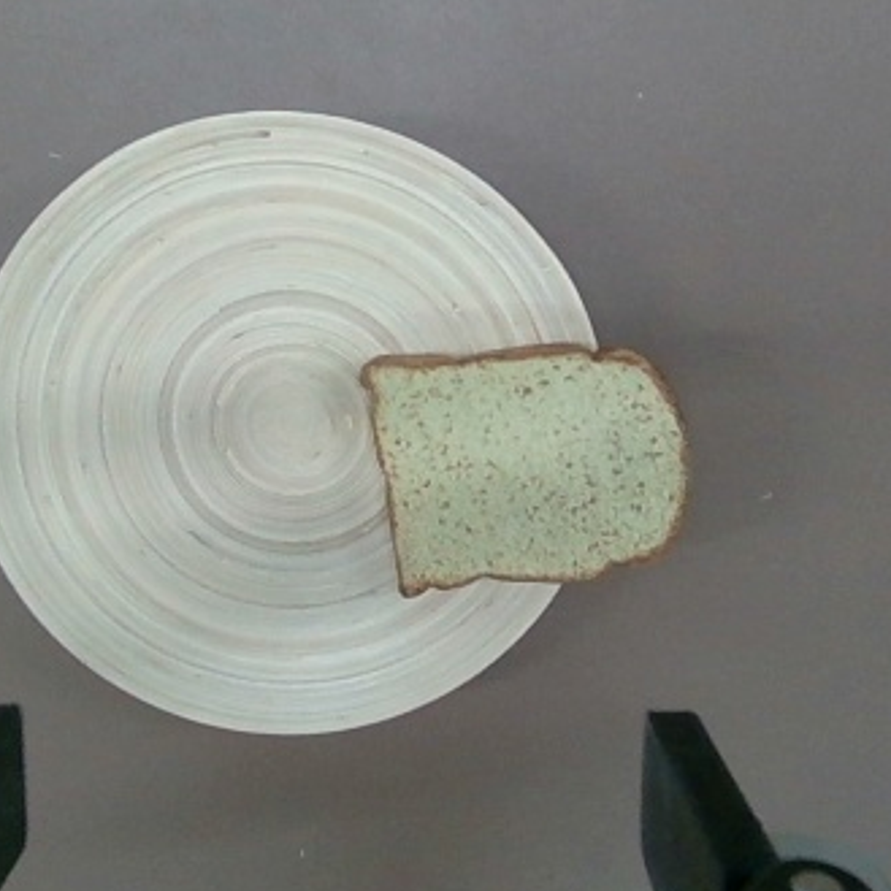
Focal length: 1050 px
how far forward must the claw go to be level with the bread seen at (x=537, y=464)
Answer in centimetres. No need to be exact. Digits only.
31

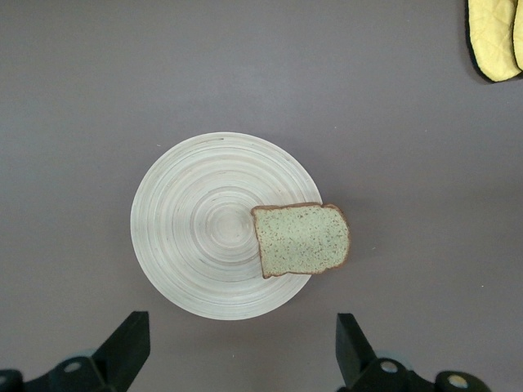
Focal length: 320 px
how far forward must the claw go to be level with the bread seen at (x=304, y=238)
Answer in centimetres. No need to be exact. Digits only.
31

